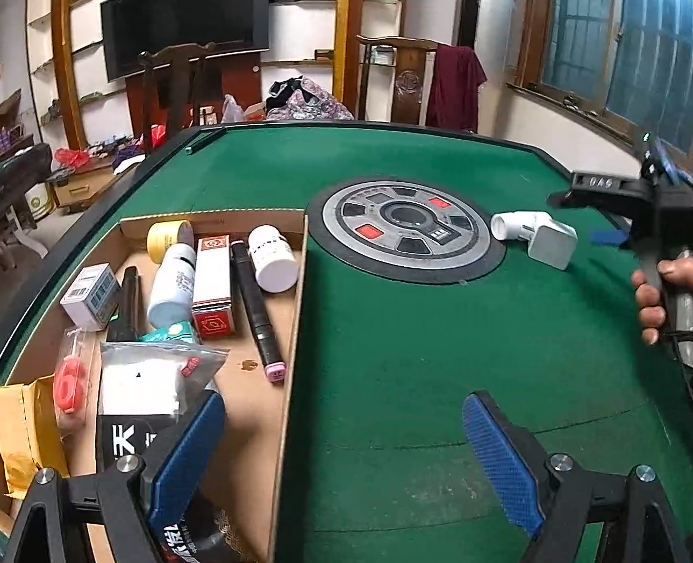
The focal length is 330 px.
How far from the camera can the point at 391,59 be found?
177.5 centimetres

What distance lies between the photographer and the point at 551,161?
0.636 metres

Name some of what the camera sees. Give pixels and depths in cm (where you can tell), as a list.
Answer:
- windows (658, 42)
- green felt (400, 360): 21.9 cm

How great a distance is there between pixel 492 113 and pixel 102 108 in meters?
2.865

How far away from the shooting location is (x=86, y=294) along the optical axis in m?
0.194

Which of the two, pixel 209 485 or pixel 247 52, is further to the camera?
pixel 247 52

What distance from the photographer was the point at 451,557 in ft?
0.391

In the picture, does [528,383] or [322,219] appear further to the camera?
[322,219]

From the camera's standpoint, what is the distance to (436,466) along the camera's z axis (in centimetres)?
16.1

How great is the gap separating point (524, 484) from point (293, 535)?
0.411 feet

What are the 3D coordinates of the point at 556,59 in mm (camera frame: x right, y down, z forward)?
(1277, -1390, 1380)

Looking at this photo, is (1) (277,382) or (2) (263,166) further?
(2) (263,166)

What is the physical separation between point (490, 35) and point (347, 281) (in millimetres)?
1972

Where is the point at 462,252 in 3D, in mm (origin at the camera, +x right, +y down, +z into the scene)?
(116, -30, 318)

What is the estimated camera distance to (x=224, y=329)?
214 mm

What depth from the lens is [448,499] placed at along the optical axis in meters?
0.145

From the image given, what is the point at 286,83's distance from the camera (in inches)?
65.85

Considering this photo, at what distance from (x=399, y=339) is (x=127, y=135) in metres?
2.786
